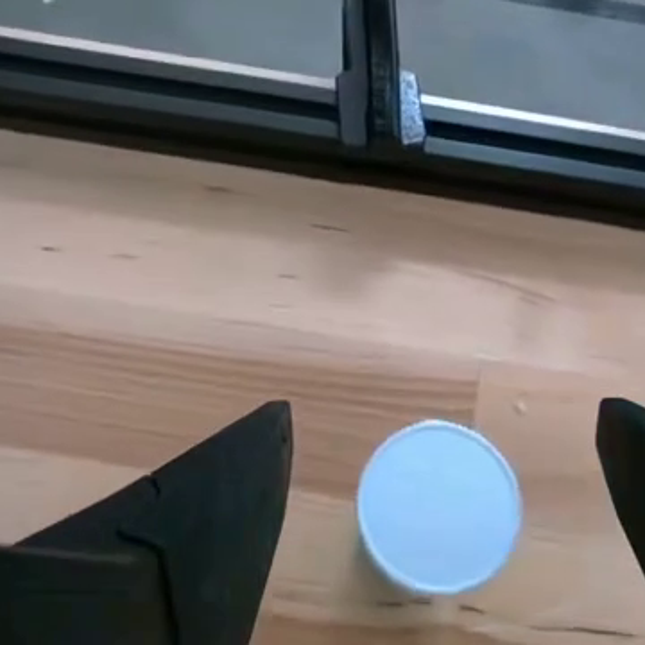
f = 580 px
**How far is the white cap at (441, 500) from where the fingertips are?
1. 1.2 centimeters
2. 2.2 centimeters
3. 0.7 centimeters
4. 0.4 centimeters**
2

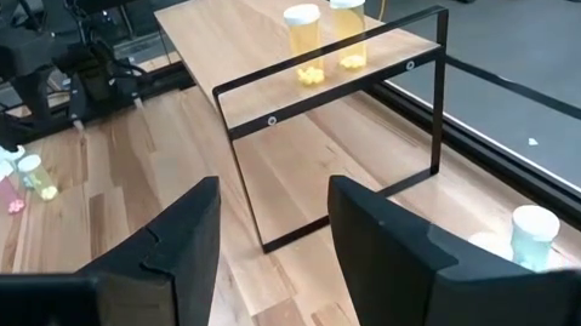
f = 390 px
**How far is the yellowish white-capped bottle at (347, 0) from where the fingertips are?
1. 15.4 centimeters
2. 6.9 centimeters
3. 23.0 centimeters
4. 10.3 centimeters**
3

